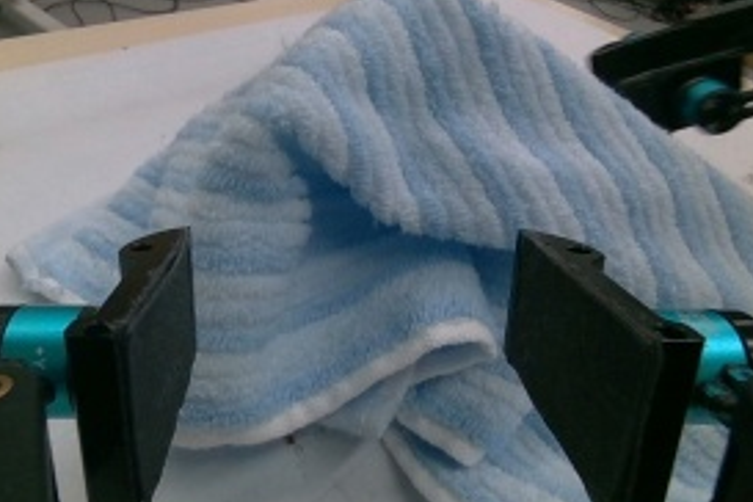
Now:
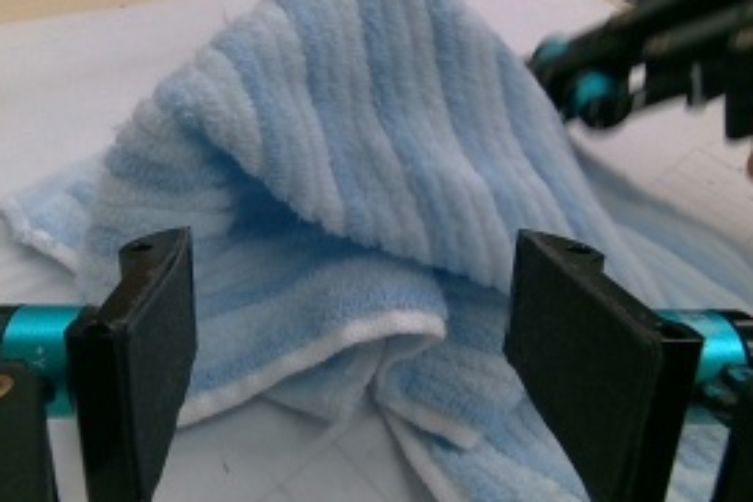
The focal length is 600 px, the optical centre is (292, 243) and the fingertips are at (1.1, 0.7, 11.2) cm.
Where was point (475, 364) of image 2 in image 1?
[477, 382]
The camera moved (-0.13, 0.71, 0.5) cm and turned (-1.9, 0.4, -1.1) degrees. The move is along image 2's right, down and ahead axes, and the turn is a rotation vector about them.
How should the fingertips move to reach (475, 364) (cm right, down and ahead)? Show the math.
Match in image 1: (477, 382)
Lens distortion: small
Corrected for the turn = (477, 382) rotated by (1.9, -0.4, 1.1) degrees = (469, 364)
Shift in x = 469 - 475 = -6 px, too small to triangulate
Estimated depth ≈ 16.4 cm
Right of the camera = (x - centre x) × depth / focal length = (475 - 292) × 16.4 / 600 = 5.0 cm
Down from the camera = (y - centre y) × depth / focal length = (364 - 243) × 16.4 / 600 = 3.3 cm
From the fingertips = (right, down, depth) - fingertips = (5.0, 3.3, 16.4) - (1.1, 0.7, 11.2) = (3.9, 2.6, 5.2) cm
Between the fingers? no
